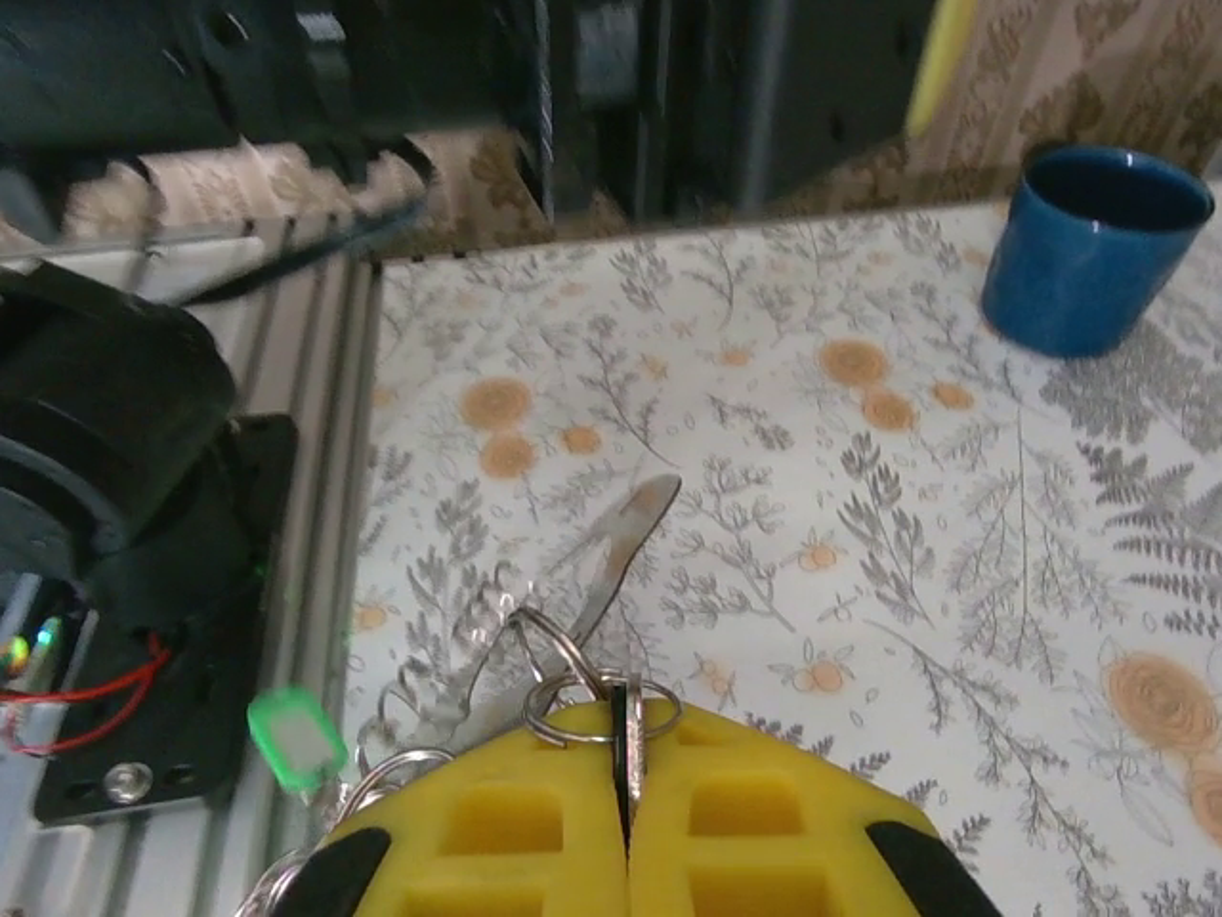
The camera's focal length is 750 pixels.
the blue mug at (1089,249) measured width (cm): 8.4
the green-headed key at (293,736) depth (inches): 11.3
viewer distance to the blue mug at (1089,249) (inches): 14.4
